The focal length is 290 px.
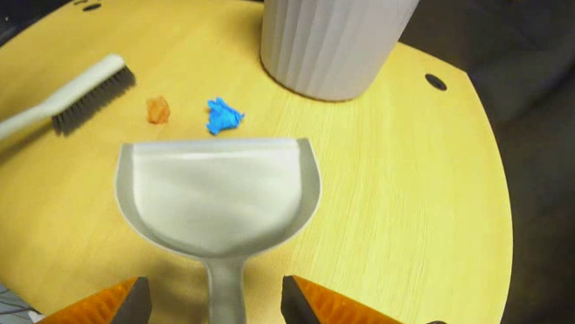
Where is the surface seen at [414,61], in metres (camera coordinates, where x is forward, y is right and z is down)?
(0.555, 0.303, -0.248)

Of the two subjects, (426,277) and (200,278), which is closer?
(200,278)

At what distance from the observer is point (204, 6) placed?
1.823 feet

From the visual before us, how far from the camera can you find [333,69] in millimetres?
347

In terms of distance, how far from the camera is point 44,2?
492mm

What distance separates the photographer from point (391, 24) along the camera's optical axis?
0.913 feet

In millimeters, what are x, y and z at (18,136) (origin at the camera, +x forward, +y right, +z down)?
(257, -372, -44)

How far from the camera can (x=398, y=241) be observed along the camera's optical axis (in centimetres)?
30.1

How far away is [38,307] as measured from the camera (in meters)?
0.158

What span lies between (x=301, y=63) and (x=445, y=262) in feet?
1.132

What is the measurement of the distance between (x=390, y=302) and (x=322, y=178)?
0.595 ft

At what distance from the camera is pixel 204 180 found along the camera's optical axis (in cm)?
28.4

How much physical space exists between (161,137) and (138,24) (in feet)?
1.207

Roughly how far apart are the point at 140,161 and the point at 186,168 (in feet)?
0.176

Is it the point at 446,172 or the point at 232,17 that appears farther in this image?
the point at 232,17

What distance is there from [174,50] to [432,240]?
51.3 cm

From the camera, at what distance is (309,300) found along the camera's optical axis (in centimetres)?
12.0

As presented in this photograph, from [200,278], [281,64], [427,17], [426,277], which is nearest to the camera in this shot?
[200,278]

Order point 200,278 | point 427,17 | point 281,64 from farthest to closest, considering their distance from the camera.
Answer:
point 427,17
point 281,64
point 200,278

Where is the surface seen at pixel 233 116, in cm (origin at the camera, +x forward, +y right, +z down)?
(33.0, -6.4, -6.2)

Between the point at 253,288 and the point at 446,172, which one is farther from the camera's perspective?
the point at 446,172

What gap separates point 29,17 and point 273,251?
1047mm

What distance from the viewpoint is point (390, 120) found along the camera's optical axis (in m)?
0.418
